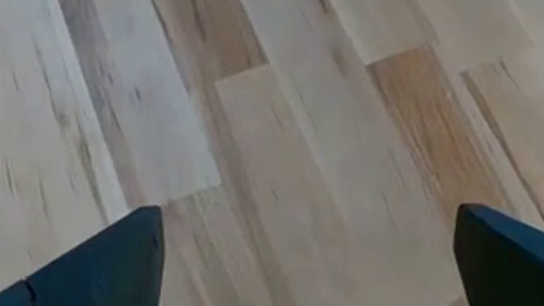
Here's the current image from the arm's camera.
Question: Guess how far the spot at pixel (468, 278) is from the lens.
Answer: roughly 10.2 cm

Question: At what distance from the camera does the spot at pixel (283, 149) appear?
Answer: roughly 27.1 cm

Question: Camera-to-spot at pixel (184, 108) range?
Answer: roughly 27.4 cm

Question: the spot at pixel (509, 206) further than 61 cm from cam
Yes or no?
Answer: no

